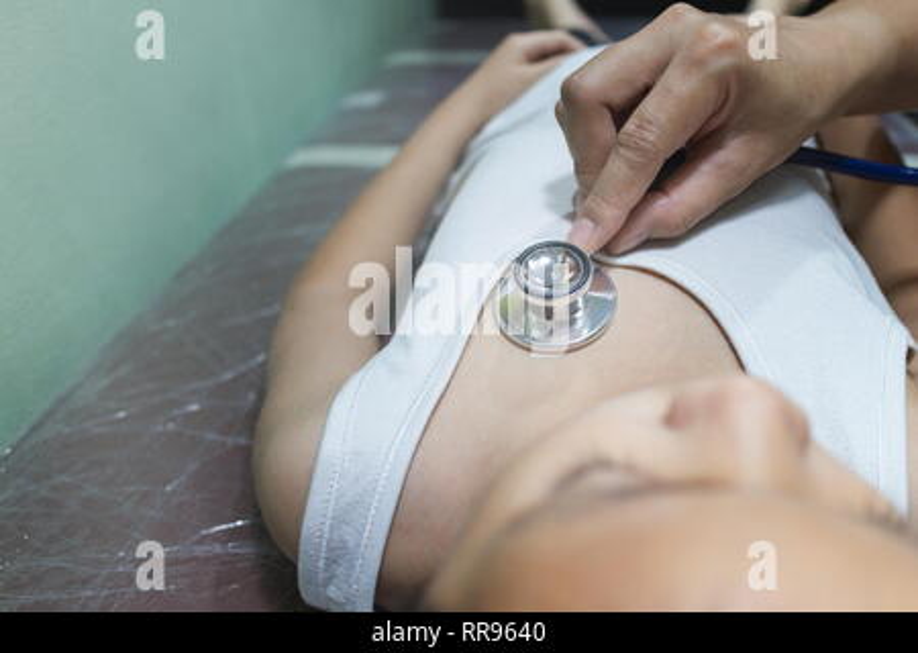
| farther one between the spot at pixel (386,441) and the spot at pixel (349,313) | the spot at pixel (349,313) |
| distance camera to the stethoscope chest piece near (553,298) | 393 mm |
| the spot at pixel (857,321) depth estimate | 411 mm |
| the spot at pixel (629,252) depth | 423 mm |
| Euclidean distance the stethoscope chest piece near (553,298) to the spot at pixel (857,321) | 119 mm |
